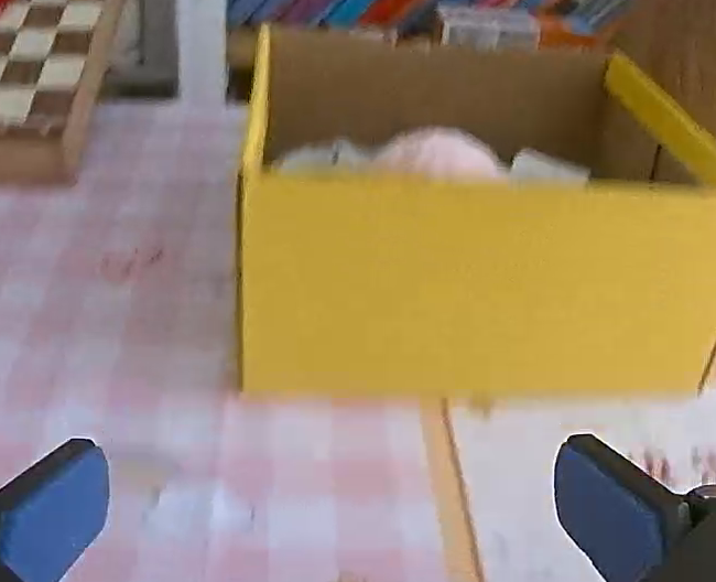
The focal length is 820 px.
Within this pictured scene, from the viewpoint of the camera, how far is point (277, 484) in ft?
1.107

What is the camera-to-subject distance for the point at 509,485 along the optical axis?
1.133ft

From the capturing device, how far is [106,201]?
52.3 cm

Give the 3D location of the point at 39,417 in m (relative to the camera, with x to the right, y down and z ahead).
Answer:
(-0.145, 0.059, 0.354)

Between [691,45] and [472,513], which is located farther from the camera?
[691,45]

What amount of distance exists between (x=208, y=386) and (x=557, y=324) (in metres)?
0.165

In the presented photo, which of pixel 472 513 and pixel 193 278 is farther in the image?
pixel 193 278

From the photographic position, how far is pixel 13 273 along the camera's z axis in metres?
0.444

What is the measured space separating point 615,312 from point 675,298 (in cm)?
3.1

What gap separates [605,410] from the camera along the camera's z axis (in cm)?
38.9

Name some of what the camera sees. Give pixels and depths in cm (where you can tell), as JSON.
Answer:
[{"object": "pink checked tablecloth", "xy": [24, 306], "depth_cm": 41.9}, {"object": "yellow cardboard box", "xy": [487, 284], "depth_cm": 35.0}, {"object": "pink plush ball", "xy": [437, 154]}, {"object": "chessboard", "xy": [19, 42], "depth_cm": 54.5}]

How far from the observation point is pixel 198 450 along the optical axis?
0.349 m

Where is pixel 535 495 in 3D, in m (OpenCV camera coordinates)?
(0.077, 0.088, 0.342)

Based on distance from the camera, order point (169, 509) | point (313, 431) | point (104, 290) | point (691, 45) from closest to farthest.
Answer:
point (169, 509) < point (313, 431) < point (104, 290) < point (691, 45)

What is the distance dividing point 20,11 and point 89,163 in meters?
0.137

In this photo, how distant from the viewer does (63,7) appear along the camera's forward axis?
1.865 ft

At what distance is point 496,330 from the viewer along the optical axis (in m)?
0.364

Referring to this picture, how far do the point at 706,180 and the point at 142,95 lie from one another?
1.698 ft
